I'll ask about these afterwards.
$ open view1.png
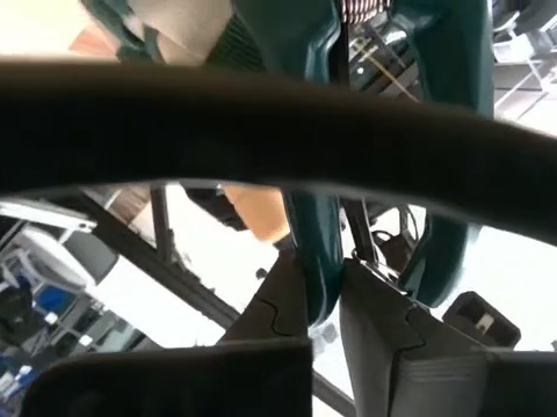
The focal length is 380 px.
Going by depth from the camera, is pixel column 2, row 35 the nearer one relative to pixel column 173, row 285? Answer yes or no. yes
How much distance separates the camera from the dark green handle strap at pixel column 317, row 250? In camera coordinates, the dark green handle strap at pixel column 317, row 250 has a depth of 3.5in.
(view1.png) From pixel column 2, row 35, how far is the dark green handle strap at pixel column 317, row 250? The estimated distance from the dark green handle strap at pixel column 317, row 250 to pixel column 2, row 35 is 11.0in.
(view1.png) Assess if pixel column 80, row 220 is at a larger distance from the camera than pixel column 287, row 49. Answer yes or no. yes
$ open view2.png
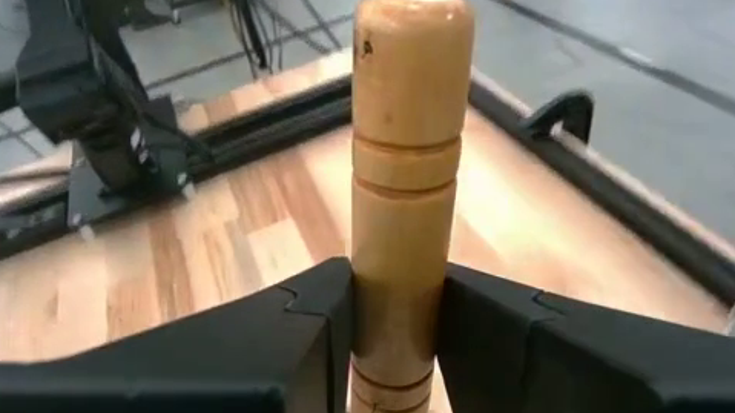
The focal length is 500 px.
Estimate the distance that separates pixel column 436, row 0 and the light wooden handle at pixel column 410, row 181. A straight line from pixel column 436, row 0 to the light wooden handle at pixel column 410, row 181 would be 1.0in long.
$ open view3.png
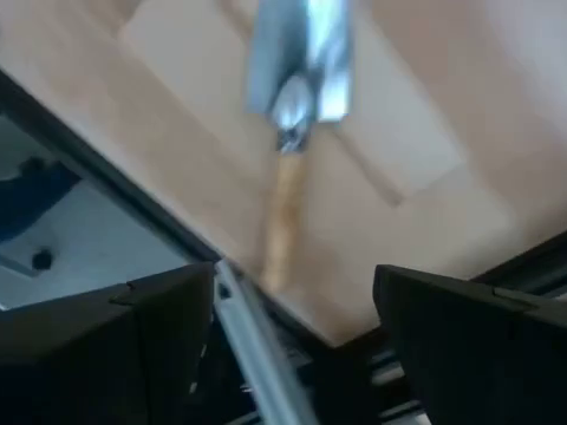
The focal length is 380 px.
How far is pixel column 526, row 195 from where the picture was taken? In camera coordinates, pixel column 526, row 195 has a depth of 8.0in.
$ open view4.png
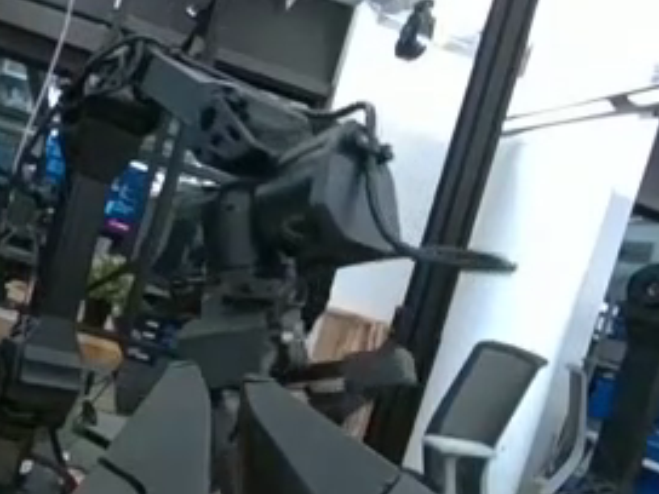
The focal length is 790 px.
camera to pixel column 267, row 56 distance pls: The depth at pixel column 267, row 56 is 198.5in.
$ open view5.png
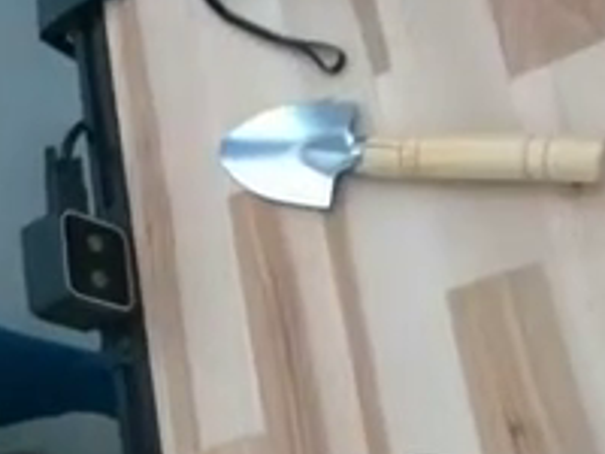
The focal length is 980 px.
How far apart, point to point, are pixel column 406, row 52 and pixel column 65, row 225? The direct distance between pixel column 406, row 52 and pixel column 65, row 225 works out to 6.4in.
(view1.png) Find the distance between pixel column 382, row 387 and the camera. The camera sees pixel column 382, row 387 at a depth of 2.6in.
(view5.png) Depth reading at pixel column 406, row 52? The range from the camera to pixel column 406, row 52 is 16.9in.
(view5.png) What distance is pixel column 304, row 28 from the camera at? The photo places pixel column 304, row 28 at a depth of 18.1in.
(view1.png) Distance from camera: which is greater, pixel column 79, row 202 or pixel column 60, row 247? Of the pair pixel column 79, row 202 and pixel column 60, row 247, the one farther out is pixel column 60, row 247.
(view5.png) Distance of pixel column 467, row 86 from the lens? The depth at pixel column 467, row 86 is 16.3in.
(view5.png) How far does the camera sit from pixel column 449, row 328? Pixel column 449, row 328 lies at roughly 15.3in from the camera.
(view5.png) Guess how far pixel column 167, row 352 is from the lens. Pixel column 167, row 352 sits 17.5in from the camera.
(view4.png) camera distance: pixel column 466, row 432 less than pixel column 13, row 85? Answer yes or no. yes
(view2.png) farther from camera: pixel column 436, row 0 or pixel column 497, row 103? Checking pixel column 436, row 0 against pixel column 497, row 103, the farther from the camera turns out to be pixel column 497, row 103.
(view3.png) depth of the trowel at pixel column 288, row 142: From the lens, the trowel at pixel column 288, row 142 is about 7.6in away.
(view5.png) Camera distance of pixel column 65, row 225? The depth at pixel column 65, row 225 is 16.9in.
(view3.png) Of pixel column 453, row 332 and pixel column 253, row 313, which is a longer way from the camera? In terms of distance to the camera, between pixel column 453, row 332 and pixel column 253, row 313 the larger belongs to pixel column 253, row 313.
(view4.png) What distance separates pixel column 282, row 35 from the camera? From where the picture was taken, pixel column 282, row 35 is about 199.8in away.
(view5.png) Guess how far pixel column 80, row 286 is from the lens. The distance between the lens and pixel column 80, row 286 is 16.6in.
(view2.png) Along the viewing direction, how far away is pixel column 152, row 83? The depth of pixel column 152, row 83 is 108.2in.
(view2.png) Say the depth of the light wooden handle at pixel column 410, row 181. From where the picture was taken, the light wooden handle at pixel column 410, row 181 is about 3.1in away.
